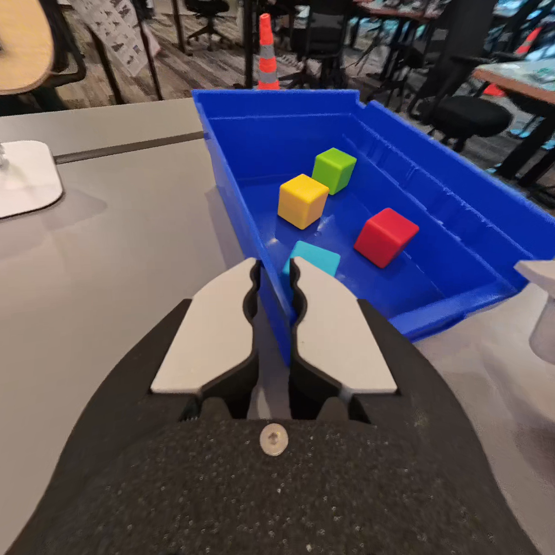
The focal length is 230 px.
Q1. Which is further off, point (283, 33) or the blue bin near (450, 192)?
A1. The farther one is point (283, 33).

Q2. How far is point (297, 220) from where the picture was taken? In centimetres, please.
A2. It's 27.5 cm away.

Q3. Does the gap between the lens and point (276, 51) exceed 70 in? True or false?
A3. true

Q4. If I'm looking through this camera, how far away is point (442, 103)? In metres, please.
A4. It's roughly 1.457 m from the lens.

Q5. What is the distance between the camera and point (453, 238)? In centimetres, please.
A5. Somewhere near 22.5 cm.

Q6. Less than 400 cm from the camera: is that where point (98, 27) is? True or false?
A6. true

